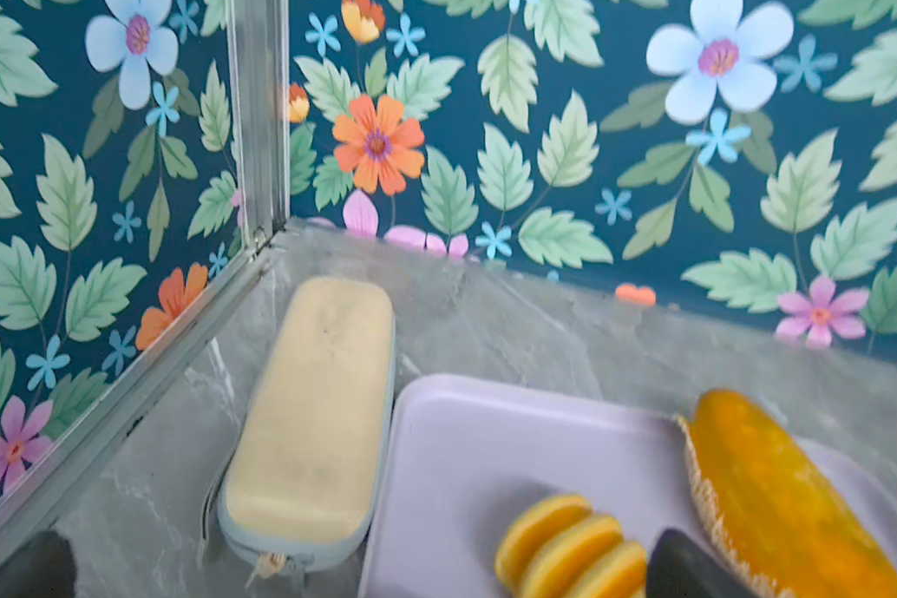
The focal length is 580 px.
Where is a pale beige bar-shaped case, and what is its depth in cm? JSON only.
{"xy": [295, 505], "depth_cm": 25.8}
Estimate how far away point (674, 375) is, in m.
0.40
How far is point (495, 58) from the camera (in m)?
0.46
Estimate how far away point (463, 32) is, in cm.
46.1
